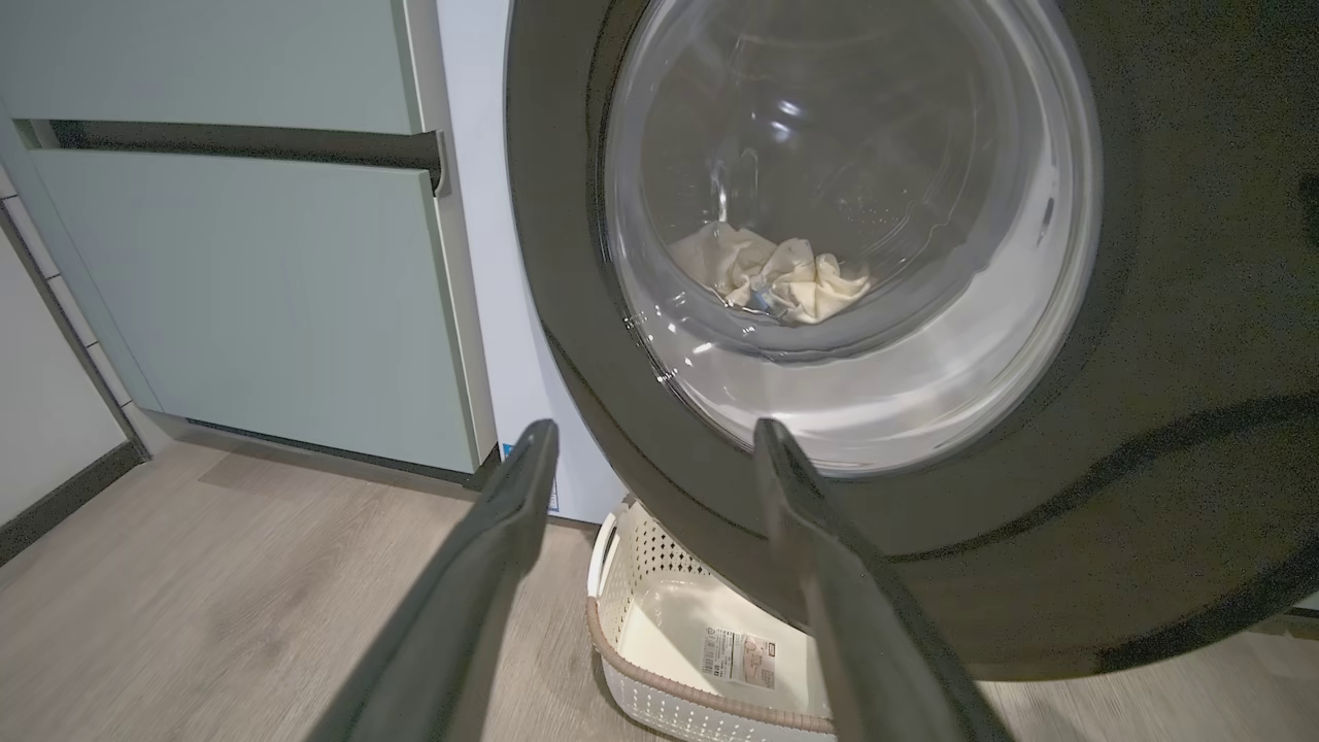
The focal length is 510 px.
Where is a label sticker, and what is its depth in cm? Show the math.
Pixel: (739, 652)
Edges: (703, 650), (774, 664)
Size in pixels = sqrt((774 - 703)**2 + (664 - 650)**2) = 72 px
Physical size ~ 7.8 cm
Depth = focal length * physical size / size in pixels = 510 * 7.8 / 72 = 55.2 cm
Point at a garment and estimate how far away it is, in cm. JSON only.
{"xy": [785, 281], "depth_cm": 53.3}
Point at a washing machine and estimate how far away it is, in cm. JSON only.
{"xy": [1033, 161], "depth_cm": 35.9}
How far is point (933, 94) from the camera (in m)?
0.354
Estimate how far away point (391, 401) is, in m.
0.614
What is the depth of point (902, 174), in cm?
39.4
